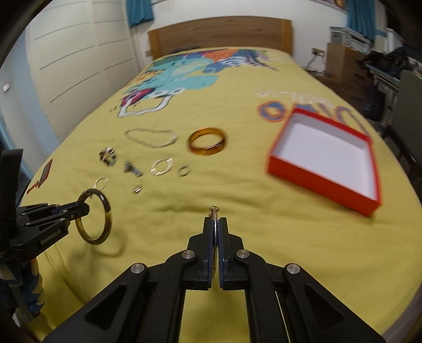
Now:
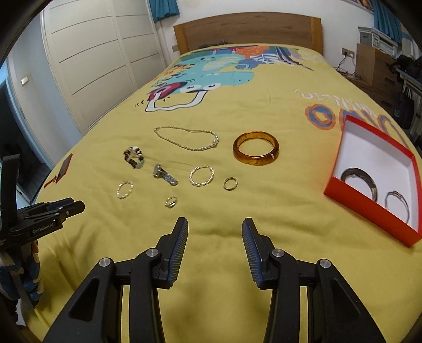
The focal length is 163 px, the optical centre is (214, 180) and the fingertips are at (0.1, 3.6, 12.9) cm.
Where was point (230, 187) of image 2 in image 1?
[183, 173]
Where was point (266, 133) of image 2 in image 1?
[216, 129]
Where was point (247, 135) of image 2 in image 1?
[200, 131]
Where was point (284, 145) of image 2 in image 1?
[233, 137]
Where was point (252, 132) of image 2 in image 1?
[205, 129]
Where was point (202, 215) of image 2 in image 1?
[160, 197]
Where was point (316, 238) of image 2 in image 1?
[256, 210]
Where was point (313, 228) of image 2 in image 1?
[253, 202]
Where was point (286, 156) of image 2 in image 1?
[234, 146]
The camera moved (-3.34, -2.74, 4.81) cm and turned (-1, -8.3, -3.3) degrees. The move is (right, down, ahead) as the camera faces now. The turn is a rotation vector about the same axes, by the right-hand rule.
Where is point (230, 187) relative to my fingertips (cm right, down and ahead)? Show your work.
In image 1: (183, 173)
Lens distortion: small
With the camera's turn undone = (183, 173) rotated by (1, 8.3, 3.3) degrees = (207, 169)
Disparity in x = 207 - 230 = -23 px
Pixels from centre = 207 - 214 = -7 px
Depth = (focal length * move right - pixels from centre * move ahead) / disparity = (163 * (-3.34) - (-7) * 4.81) / (-23) = (-544.42 - (-33.67)) / (-23) = -510.75 / (-23) = 22.2 cm
Right of the camera = (x - centre x) * depth / focal length = (230 - 214) * 22.2 / 163 = 2.2 cm
Down from the camera = (y - centre y) * depth / focal length = (187 - 180) * 22.2 / 163 = 1.0 cm
From the fingertips = (right, down, depth) - fingertips = (2.2, 1.0, 22.2) - (0.1, 3.6, 12.9) = (2.1, -2.6, 9.3) cm
If I closed now, would that point be between the fingertips? no
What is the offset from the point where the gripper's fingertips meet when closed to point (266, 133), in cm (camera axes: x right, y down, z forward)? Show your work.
In image 1: (216, 129)
Lens distortion: too large to triangulate
Depth: about 26.8 cm
Right of the camera: about 9.1 cm
Down from the camera: about -8.2 cm
From the fingertips = (right, down, depth) - fingertips = (9.1, -8.2, 26.8) - (0.1, 3.6, 12.9) = (9.0, -11.8, 13.9) cm
If I closed now, would that point be between the fingertips? no
